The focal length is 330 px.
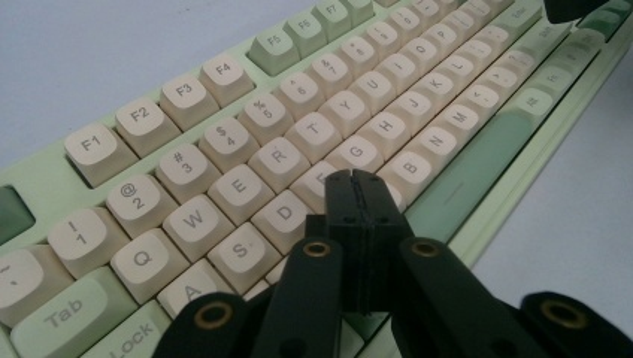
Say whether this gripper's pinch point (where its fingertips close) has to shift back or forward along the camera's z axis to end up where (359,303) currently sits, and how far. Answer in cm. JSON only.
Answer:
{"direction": "back", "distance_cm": 3.9}

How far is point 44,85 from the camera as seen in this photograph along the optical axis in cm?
17.9

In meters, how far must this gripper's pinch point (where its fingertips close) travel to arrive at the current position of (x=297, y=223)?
0.018

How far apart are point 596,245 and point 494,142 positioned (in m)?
0.068

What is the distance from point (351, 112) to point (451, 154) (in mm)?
44

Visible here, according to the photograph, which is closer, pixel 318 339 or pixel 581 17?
pixel 318 339

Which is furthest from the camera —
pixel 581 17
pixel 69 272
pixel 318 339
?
pixel 581 17

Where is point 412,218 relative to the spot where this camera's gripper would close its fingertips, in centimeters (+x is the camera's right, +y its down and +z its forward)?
(2.5, 0.7, 0.3)

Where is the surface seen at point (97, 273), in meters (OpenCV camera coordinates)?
(-0.067, 0.029, 0.098)

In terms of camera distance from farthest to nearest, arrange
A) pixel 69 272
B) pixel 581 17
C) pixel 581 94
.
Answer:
pixel 581 94, pixel 581 17, pixel 69 272

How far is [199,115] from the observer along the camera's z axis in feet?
0.430

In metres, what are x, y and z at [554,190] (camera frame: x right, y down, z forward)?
(0.117, 0.005, 0.158)

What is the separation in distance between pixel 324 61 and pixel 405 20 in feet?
0.186

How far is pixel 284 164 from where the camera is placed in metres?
0.122

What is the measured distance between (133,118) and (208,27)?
120 millimetres

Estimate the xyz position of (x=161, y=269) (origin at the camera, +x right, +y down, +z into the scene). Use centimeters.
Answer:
(-4.8, 2.8, 10.0)

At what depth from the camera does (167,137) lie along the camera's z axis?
0.414 feet

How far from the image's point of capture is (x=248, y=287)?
10.1cm

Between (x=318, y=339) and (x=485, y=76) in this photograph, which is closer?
(x=318, y=339)

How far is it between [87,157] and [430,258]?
115mm

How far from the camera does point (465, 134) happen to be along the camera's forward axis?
137 millimetres

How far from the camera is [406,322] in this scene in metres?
0.066

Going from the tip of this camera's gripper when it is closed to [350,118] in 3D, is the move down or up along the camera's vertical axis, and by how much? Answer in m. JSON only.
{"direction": "up", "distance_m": 0.033}

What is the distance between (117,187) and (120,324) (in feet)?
0.142

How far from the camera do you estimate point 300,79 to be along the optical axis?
14.0 centimetres

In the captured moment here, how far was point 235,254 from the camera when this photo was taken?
103 mm
